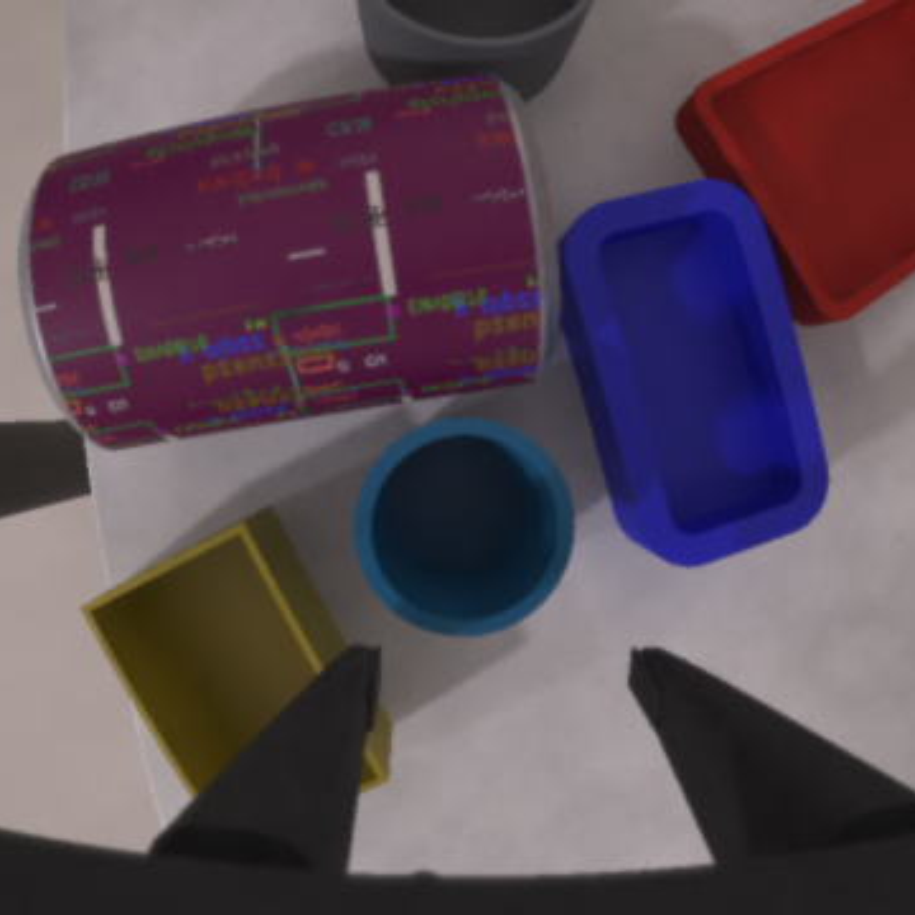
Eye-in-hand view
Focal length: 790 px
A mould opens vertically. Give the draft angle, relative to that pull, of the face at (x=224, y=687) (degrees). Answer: 90 deg
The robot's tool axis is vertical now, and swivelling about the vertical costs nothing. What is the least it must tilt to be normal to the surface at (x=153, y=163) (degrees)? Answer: 33 deg
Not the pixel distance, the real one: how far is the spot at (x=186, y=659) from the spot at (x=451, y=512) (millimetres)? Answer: 89mm
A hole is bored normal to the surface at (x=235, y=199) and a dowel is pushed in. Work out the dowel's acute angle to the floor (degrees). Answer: 80 deg
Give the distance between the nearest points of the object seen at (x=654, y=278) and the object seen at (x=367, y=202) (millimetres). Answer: 10mm
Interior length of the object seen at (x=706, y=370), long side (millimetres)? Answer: 80mm
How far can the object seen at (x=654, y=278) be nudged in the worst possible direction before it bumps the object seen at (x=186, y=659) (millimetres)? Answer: 85mm
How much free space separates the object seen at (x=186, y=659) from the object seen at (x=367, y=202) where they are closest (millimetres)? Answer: 22mm
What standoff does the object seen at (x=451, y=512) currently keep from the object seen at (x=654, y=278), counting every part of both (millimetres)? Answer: 19mm
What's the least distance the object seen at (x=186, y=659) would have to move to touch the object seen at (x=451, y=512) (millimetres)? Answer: 22mm
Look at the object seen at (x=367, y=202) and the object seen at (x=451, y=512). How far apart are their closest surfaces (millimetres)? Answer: 5mm
